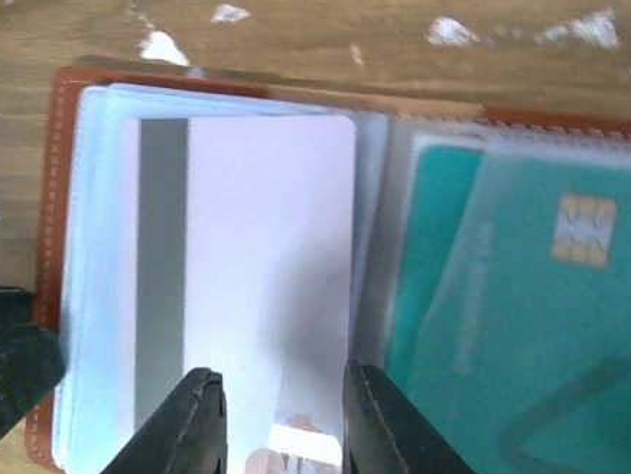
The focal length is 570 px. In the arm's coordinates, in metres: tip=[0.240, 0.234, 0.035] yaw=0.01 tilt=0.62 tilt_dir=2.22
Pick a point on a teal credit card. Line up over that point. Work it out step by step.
Teal credit card: pixel (573, 330)
Going straight down, the gripper lands at: (317, 376)
Error right in the picture ≈ 0.045 m
Error up in the picture ≈ 0.012 m
Picture right, in the arm's axes = (cos(yaw), sin(yaw)) = (cos(0.01), sin(0.01)) = (1.000, 0.010)
Picture up, in the arm's axes = (-sin(yaw), cos(yaw)) = (-0.010, 1.000)
Move = error right * picture right + error up * picture up = 0.045 * (1.000, 0.010) + 0.012 * (-0.010, 1.000) = (0.045, 0.012) m
New position = tip + move = (0.240, 0.234) + (0.045, 0.012) = (0.285, 0.246) m
Distance to move = sqrt(0.045^2 + 0.012^2) = 0.047 m
Already lined up (within 0.02 m)? 0.047 >= 0.02, so no
